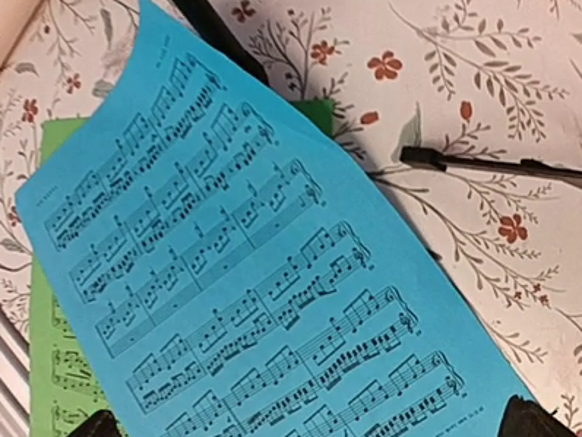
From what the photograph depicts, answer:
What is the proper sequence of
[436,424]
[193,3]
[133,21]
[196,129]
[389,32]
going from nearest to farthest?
[193,3] < [436,424] < [389,32] < [196,129] < [133,21]

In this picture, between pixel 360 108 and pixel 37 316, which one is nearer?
pixel 360 108

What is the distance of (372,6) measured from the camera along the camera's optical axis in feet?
0.823

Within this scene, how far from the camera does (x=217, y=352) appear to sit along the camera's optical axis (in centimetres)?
26.6

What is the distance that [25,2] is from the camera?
31.7 centimetres

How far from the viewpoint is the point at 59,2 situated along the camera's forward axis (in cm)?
32.9

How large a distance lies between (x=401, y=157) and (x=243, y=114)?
0.086 metres

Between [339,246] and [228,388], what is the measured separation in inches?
3.94

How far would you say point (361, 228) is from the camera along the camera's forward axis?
9.60 inches

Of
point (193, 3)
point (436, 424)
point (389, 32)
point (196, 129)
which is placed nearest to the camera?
point (193, 3)

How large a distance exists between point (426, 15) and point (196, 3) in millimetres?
121

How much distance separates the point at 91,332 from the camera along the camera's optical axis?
29.4cm

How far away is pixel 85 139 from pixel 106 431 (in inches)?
9.98

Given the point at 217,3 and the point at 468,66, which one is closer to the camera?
the point at 468,66

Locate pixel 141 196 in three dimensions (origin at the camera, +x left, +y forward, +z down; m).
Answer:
(0.089, 0.288, -0.012)

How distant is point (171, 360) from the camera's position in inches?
10.79

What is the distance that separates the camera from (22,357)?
315 millimetres

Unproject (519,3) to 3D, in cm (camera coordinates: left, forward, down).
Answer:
(-12.0, 22.5, -11.2)

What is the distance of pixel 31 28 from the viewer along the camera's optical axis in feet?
1.104

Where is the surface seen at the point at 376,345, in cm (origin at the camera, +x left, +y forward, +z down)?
(-4.2, 23.8, 6.3)

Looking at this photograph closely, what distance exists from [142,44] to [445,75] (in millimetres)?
168

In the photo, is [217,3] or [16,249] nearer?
[217,3]

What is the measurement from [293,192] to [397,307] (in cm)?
7.8
